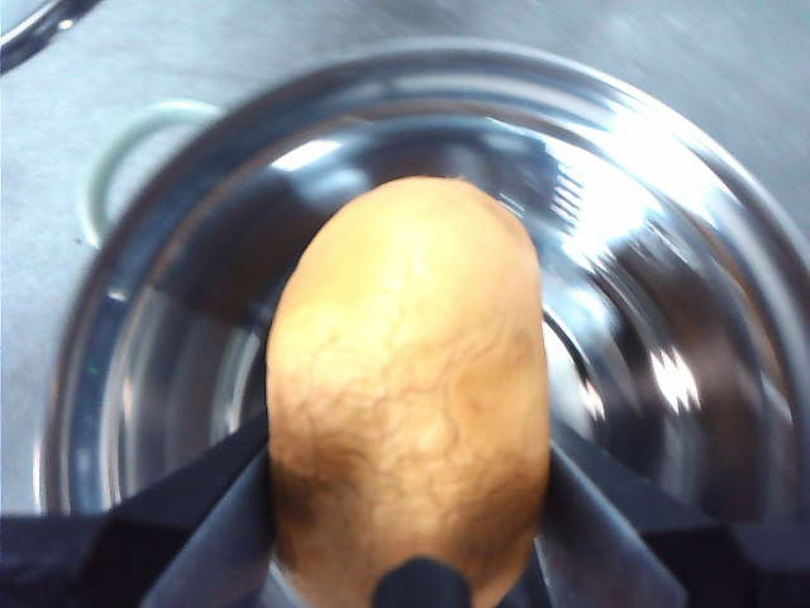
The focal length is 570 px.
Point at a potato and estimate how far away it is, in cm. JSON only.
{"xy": [409, 393], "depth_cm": 8.4}
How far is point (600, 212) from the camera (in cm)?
21.5
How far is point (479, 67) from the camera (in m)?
0.206
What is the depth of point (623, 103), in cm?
20.2
